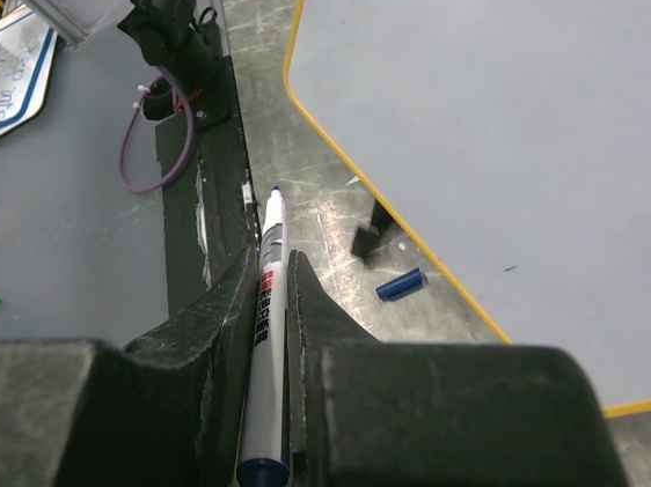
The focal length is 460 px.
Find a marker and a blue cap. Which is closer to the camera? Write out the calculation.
Marker: at (263, 451), depth ≈ 8.8 cm
Blue cap: at (410, 281), depth ≈ 38.4 cm
Compare the depths: 8.8 < 38.4
Answer: marker
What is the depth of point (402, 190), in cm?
33.9
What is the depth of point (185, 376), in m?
0.053
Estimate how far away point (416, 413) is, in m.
0.031
